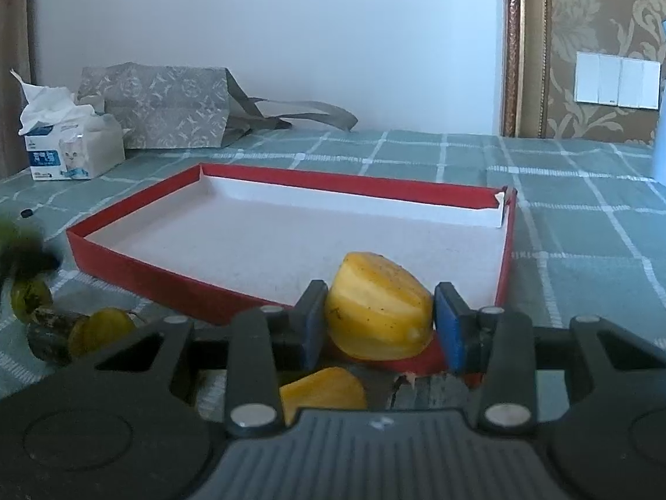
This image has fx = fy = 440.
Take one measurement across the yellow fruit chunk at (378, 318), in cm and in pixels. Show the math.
True size ~ 3.6 cm
Edges: (378, 254), (378, 361)
Size in the image = 361 - 254 = 107 px
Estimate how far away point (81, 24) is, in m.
0.873
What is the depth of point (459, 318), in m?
0.102
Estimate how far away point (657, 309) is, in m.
0.242
